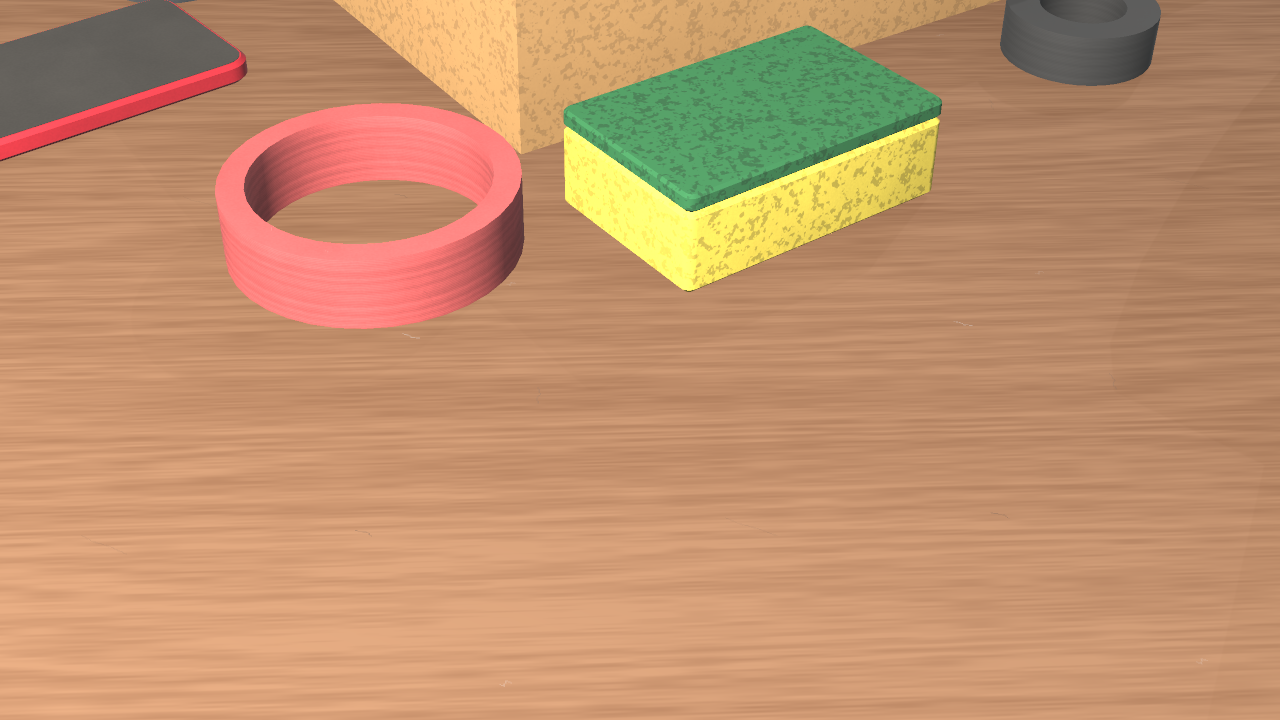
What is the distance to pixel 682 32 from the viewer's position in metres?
0.61

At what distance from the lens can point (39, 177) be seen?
22.81 inches

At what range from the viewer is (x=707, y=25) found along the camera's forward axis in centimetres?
61.3

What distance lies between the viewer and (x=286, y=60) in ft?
2.12

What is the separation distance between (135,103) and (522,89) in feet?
0.46

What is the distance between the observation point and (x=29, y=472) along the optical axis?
460 millimetres

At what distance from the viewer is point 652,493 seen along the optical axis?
1.494ft

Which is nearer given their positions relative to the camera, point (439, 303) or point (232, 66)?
point (439, 303)

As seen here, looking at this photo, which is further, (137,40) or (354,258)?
(137,40)

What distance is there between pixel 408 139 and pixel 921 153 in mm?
166

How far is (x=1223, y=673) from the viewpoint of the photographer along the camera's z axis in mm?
407

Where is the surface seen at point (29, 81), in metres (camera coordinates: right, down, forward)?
(-0.215, -0.098, 0.616)

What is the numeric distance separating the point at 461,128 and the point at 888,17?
0.629 ft

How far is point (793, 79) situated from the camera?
0.56 m

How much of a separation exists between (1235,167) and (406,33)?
0.30 meters

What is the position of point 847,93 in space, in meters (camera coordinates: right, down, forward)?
(0.066, -0.085, 0.557)

